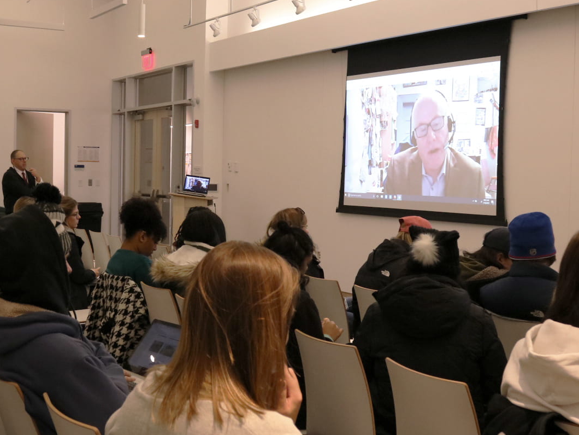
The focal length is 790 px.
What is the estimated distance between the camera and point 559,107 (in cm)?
665

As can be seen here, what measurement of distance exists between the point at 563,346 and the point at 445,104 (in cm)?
604

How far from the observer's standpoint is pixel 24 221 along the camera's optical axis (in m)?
2.30

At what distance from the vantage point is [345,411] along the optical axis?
9.23ft

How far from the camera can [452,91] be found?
299 inches

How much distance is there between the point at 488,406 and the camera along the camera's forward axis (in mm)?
2113

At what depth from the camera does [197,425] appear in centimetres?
129

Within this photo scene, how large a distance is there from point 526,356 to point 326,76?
753cm

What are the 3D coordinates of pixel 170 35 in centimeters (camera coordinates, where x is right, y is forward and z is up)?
(-179, 1177, 272)

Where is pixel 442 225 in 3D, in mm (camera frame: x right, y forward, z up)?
(1486, 7734, -82)

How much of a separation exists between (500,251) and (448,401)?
1.95 m

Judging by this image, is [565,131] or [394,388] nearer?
[394,388]

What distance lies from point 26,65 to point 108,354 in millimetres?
11697

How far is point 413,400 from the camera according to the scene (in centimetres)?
243

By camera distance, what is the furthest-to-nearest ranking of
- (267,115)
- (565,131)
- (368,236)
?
(267,115), (368,236), (565,131)

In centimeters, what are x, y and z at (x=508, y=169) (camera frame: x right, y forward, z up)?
(194, 710, 42)

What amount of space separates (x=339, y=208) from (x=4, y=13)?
23.9 ft

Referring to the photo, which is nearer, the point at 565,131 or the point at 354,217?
the point at 565,131

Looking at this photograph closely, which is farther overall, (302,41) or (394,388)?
(302,41)

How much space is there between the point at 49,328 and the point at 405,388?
3.56 ft

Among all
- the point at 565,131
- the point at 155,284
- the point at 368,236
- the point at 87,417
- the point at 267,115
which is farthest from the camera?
the point at 267,115

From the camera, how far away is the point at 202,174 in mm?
11198

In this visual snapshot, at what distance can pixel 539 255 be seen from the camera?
335 centimetres
